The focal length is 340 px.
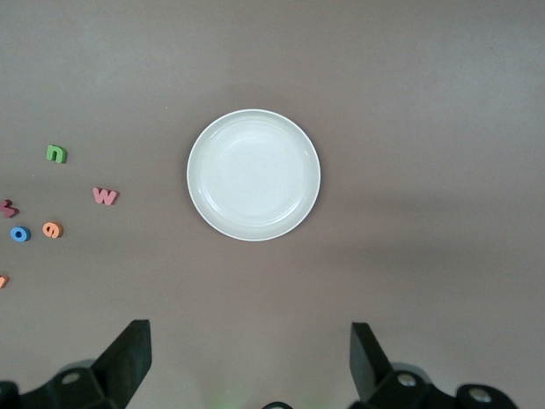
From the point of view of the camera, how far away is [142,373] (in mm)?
143

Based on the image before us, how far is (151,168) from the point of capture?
529 mm

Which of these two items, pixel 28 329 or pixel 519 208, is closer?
pixel 519 208

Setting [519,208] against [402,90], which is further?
[519,208]

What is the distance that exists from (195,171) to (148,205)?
102 millimetres

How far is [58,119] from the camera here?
51.1 centimetres

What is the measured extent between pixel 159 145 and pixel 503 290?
2.034 ft

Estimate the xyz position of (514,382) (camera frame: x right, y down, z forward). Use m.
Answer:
(0.452, 0.333, 0.624)

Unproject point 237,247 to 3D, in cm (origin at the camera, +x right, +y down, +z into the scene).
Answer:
(-5.8, 7.0, 56.2)

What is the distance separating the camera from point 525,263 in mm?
565

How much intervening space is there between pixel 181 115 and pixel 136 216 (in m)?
0.18

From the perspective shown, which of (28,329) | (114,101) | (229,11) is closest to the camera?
(229,11)

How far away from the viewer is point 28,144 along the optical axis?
0.52m

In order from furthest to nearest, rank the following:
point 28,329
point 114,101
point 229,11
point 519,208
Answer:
point 28,329
point 519,208
point 114,101
point 229,11

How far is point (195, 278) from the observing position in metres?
0.58

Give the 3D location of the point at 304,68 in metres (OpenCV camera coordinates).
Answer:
(0.046, -0.197, 0.492)

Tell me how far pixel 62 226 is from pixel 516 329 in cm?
80.0

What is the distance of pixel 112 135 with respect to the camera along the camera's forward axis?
0.52 meters

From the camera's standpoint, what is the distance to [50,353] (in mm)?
615

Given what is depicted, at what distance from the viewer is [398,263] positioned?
56.6cm

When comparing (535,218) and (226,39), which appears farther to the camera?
(535,218)

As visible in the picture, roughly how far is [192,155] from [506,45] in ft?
1.58

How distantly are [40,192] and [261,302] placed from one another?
0.40m
